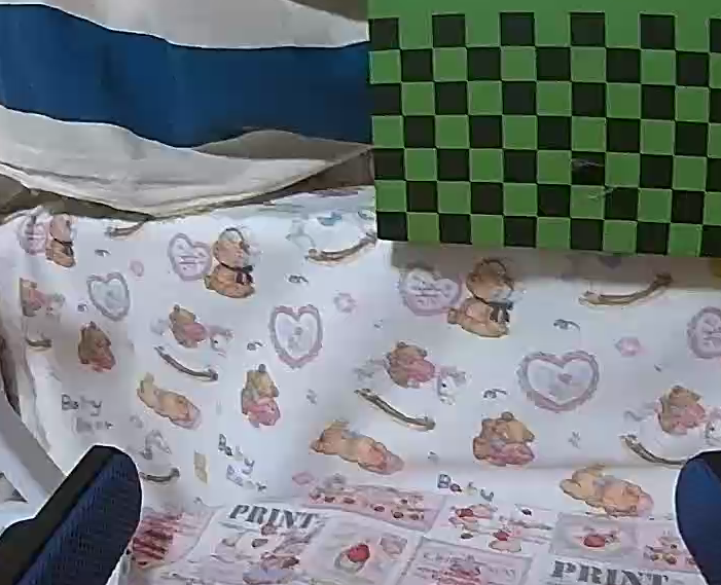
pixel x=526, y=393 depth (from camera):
0.286 metres
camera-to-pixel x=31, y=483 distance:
0.233 metres
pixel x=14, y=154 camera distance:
0.341 metres
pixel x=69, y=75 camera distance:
0.313 metres
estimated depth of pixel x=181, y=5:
0.301 metres
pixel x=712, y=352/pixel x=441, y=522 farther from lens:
pixel x=441, y=522
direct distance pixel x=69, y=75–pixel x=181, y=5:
0.076 metres
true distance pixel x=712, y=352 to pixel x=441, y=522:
0.155 metres
